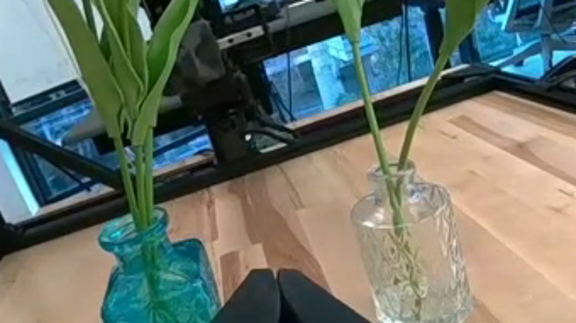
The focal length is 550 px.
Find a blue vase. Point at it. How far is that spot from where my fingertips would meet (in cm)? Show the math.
Where the fingertips would meet: pixel (281, 293), depth ≈ 10.9 cm
Blue vase: pixel (160, 306), depth ≈ 33.2 cm
Ahead = object depth − fingertip depth = 33.2 − 10.9 = 22.3 cm
Right of the fingertips ≈ -5.1 cm
Down from the fingertips ≈ 4.6 cm
Total distance = √(ahead² + right² + down²) = √(22.3² + (-5.1)² + 4.6²) = 23.3 cm
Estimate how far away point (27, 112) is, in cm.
315.9
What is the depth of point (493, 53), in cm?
337.6
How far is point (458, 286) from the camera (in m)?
0.35
